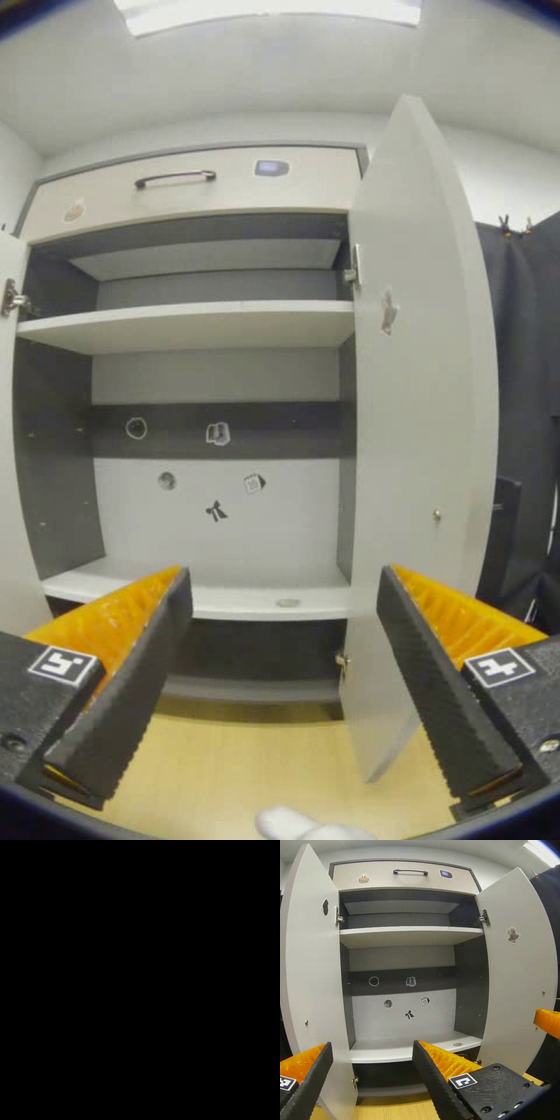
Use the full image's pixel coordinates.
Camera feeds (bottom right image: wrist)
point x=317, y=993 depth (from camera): 214mm.
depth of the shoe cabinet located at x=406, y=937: 478mm.
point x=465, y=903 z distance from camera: 534mm.
